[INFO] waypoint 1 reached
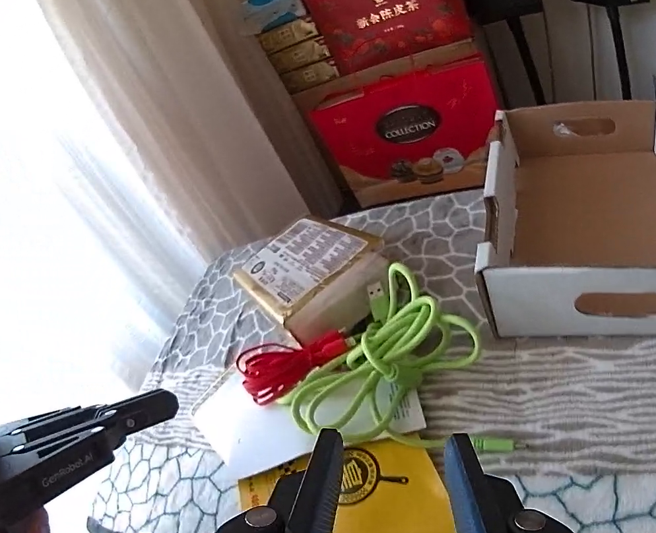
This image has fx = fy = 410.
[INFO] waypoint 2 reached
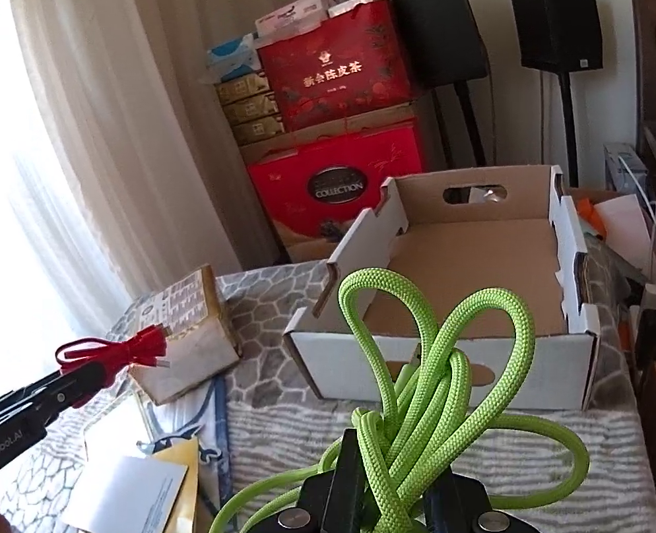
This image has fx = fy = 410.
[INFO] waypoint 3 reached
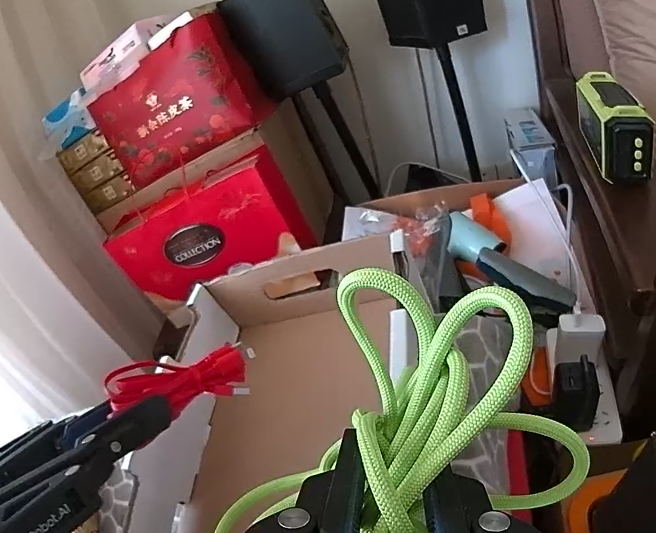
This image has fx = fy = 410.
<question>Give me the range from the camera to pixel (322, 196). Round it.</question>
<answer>roughly 84 centimetres</answer>
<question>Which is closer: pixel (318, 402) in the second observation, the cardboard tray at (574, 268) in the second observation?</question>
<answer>the cardboard tray at (574, 268) in the second observation</answer>
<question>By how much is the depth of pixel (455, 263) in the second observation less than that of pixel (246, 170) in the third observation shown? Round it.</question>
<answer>20 centimetres</answer>
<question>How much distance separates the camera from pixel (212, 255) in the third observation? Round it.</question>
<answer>roughly 66 centimetres</answer>
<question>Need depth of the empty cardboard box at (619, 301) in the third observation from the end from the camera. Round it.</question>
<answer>roughly 19 centimetres</answer>
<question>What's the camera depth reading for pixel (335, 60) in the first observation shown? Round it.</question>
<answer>roughly 75 centimetres</answer>
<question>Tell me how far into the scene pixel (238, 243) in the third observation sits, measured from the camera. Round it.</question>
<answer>roughly 64 centimetres</answer>
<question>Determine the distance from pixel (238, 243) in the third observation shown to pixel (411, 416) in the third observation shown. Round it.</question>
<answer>roughly 58 centimetres</answer>
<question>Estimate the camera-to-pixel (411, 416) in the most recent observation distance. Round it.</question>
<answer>roughly 10 centimetres</answer>
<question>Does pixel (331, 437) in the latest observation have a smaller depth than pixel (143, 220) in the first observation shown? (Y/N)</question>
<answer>Y</answer>
